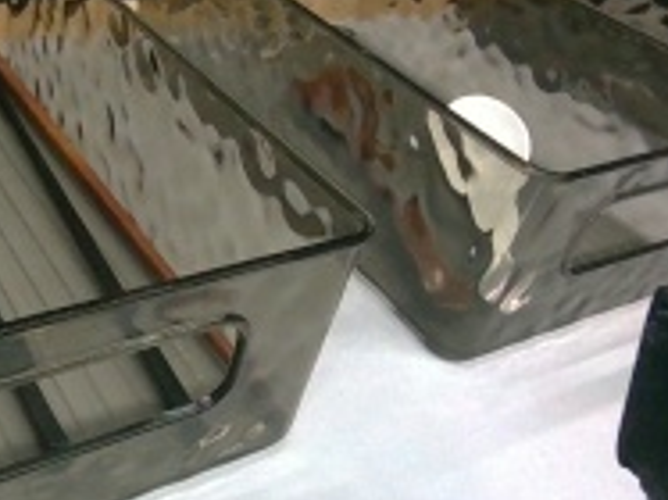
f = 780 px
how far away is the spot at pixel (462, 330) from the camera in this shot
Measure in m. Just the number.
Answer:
0.274
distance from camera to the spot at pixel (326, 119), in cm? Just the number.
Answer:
30.0
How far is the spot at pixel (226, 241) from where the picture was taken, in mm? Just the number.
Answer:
240
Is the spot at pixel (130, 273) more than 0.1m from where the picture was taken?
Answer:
yes
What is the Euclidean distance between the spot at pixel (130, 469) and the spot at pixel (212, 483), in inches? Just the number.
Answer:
1.2
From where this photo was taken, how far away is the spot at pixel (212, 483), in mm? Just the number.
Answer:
210
